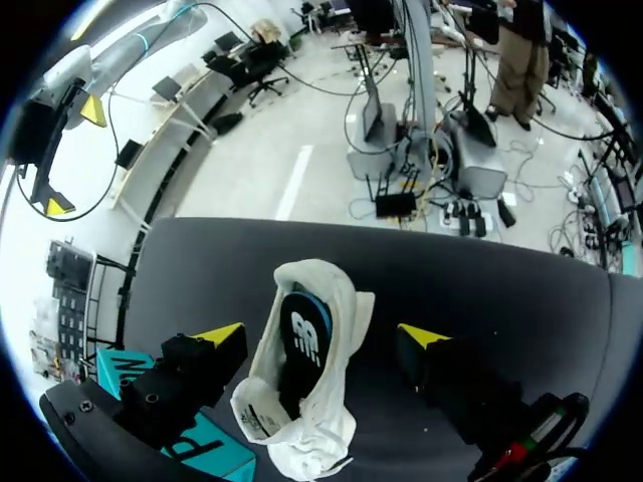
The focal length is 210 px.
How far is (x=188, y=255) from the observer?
1.336 feet

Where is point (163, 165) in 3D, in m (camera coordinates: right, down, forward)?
(-2.238, -1.149, 2.207)

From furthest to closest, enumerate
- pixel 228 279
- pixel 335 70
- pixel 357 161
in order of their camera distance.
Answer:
pixel 335 70
pixel 357 161
pixel 228 279

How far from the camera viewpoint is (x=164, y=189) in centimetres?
232.7

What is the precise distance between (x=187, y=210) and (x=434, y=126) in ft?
7.359

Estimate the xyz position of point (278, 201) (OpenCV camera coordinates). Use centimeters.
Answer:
(-29.7, -31.1, 141.6)

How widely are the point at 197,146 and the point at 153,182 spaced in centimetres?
83.6

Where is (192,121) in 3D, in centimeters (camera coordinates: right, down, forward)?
(-191.4, -185.6, 229.0)

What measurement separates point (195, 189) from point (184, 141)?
4.120 feet

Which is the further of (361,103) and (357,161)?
(361,103)

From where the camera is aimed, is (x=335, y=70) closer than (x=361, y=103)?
No

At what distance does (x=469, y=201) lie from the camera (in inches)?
32.01

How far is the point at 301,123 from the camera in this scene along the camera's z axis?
170.6 centimetres

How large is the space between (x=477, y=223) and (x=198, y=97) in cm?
386.0

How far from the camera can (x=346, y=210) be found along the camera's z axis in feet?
3.805

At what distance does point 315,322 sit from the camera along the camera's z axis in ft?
0.555

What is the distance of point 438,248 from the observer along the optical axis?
238mm

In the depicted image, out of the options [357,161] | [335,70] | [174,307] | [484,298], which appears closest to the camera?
[484,298]

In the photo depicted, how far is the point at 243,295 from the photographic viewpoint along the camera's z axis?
314 mm

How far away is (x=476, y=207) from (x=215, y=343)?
1058 mm

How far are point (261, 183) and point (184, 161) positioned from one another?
1.934m

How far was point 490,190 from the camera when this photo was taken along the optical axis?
0.738 m

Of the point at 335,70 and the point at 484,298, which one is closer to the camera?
the point at 484,298
